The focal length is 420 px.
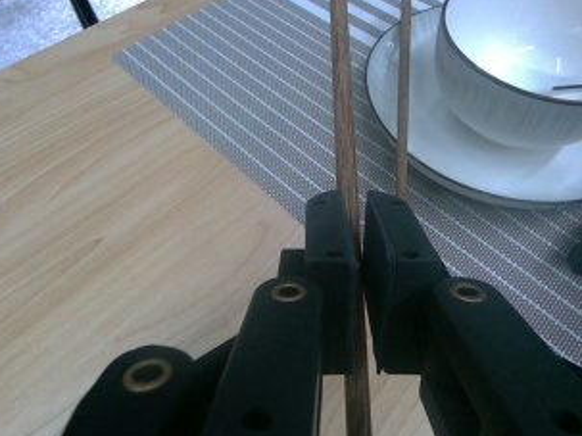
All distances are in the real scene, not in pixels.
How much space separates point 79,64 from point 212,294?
0.748ft

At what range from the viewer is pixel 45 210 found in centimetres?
25.8

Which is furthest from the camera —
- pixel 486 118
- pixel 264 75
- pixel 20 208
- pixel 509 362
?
pixel 264 75

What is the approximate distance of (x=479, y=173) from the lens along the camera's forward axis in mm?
242

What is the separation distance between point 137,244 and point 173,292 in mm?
39

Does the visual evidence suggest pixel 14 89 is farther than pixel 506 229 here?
Yes

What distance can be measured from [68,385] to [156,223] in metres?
0.092

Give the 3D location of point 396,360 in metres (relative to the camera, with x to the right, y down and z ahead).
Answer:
(0.021, 0.028, 0.081)

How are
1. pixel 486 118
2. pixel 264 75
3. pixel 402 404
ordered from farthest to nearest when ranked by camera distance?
1. pixel 264 75
2. pixel 486 118
3. pixel 402 404

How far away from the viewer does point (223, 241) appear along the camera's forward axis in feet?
0.783

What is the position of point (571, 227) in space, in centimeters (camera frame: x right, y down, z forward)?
(16.1, 0.5, 22.9)

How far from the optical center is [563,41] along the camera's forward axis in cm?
23.9

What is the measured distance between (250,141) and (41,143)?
0.141m

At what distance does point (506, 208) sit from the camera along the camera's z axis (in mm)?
239

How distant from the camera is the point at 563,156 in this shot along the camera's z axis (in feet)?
0.803

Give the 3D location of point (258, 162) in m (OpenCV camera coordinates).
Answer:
(-0.020, -0.036, 0.267)

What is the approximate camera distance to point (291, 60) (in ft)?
1.044

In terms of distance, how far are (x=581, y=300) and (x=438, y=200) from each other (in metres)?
0.090

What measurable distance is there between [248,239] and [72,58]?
8.79 inches

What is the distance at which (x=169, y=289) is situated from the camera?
0.740ft

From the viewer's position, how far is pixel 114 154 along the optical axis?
27.8 cm

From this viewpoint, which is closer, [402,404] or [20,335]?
[402,404]

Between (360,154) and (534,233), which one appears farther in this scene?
(360,154)
